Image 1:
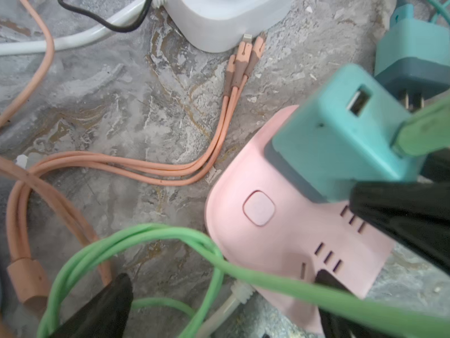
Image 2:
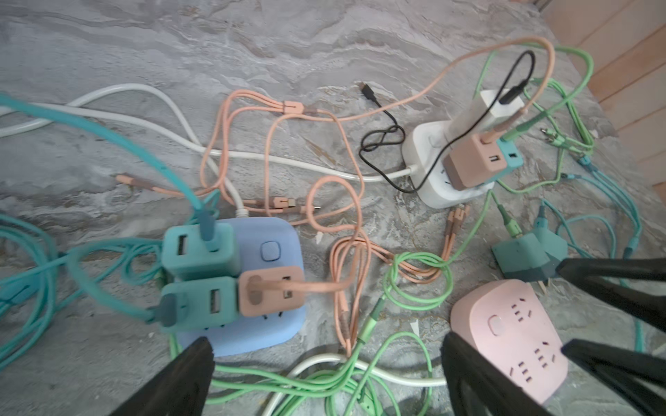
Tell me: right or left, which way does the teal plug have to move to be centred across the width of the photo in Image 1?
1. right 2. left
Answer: 2.
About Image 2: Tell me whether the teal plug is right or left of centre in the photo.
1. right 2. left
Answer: 2.
